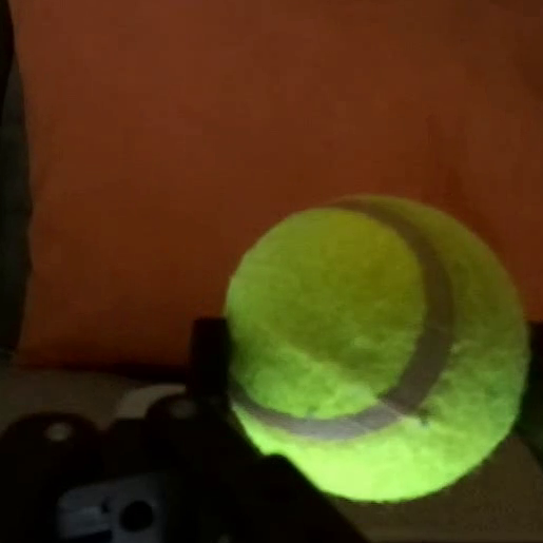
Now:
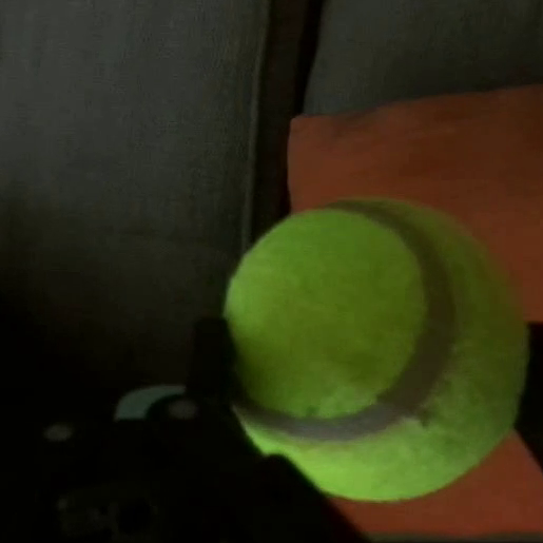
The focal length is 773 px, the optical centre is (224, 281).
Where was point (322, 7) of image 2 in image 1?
out of view
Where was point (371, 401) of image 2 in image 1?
moved
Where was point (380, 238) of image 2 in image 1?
moved
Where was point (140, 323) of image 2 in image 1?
out of view
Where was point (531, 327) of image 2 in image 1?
on the gripper
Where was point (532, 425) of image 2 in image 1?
on the gripper
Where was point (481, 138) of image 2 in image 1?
out of view
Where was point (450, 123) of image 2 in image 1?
out of view
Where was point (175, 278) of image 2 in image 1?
out of view
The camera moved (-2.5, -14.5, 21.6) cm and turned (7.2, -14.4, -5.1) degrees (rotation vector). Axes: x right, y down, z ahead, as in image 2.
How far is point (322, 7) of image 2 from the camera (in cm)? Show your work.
In image 1: out of view, so can't triangulate
Depth ~ 53.8 cm
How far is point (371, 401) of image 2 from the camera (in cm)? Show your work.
In image 1: it moved, so can't triangulate
Depth ~ 14.2 cm
